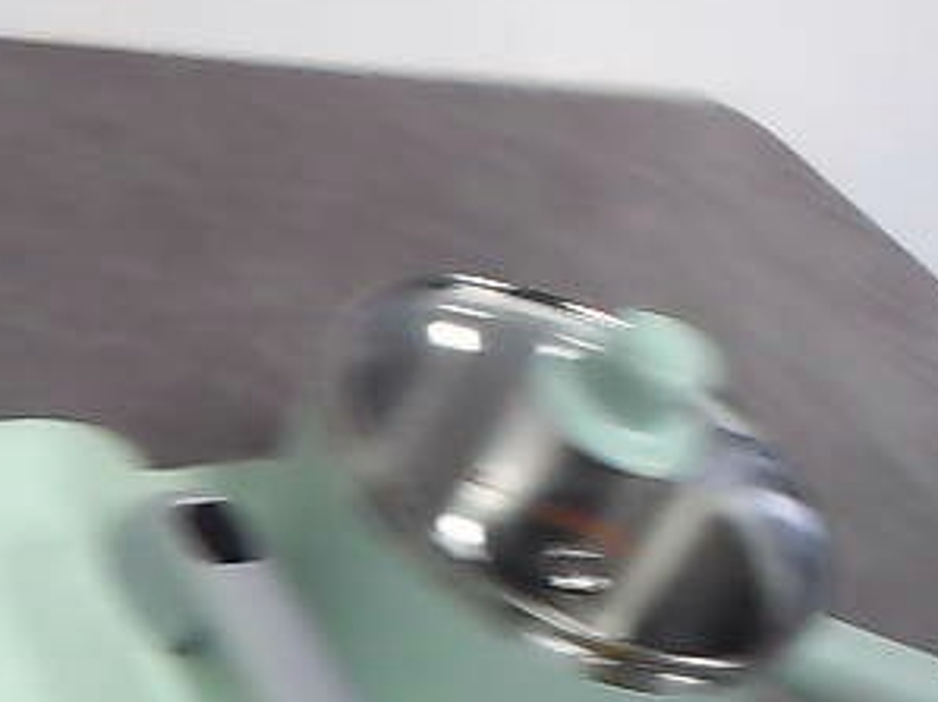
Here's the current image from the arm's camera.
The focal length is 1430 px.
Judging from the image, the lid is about 15.1 cm long.
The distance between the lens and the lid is 38.1 cm.
